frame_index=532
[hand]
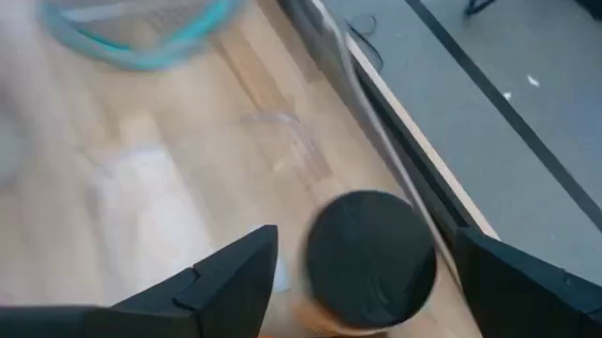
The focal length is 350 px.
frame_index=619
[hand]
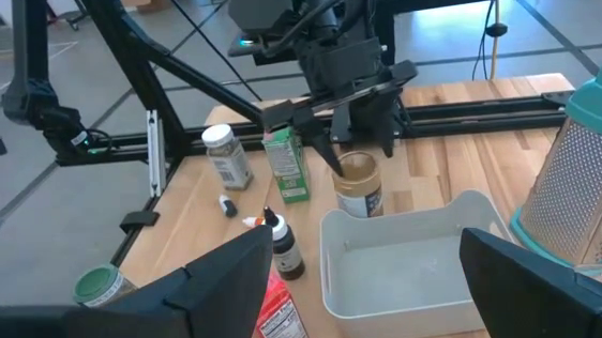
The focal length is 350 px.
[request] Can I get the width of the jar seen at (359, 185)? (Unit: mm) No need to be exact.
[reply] 55 mm
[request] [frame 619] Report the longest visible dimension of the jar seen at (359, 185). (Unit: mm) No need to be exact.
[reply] 83 mm
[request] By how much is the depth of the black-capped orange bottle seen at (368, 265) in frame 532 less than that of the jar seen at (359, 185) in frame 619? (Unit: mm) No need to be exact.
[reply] 298 mm
